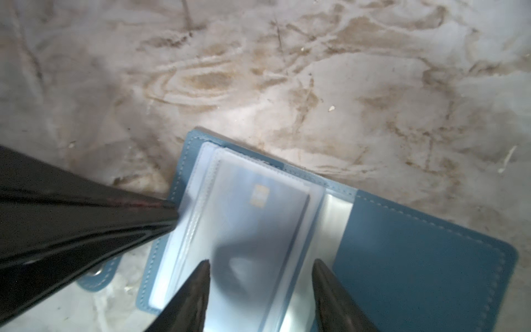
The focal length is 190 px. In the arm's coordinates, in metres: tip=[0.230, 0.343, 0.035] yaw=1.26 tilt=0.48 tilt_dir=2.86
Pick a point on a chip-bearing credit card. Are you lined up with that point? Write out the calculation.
Chip-bearing credit card: at (258, 218)
Going straight down, the gripper lands at: (263, 261)
Gap right in the picture ≈ -0.003 m
Gap up in the picture ≈ 0.022 m
Picture right, in the arm's axes = (cos(yaw), sin(yaw)) = (cos(1.26), sin(1.26)) = (0.306, 0.952)
Picture up, in the arm's axes = (-sin(yaw), cos(yaw)) = (-0.952, 0.306)
Move = gap right * picture right + gap up * picture up = -0.003 * (0.306, 0.952) + 0.022 * (-0.952, 0.306) = (-0.022, 0.004) m
Goal = tip + move = (0.230, 0.343) + (-0.022, 0.004) = (0.208, 0.347) m
Length of the move = sqrt((-0.022)^2 + 0.004^2) = 0.022 m
Lined up (within 0.02 m)? 0.022 >= 0.02, so no
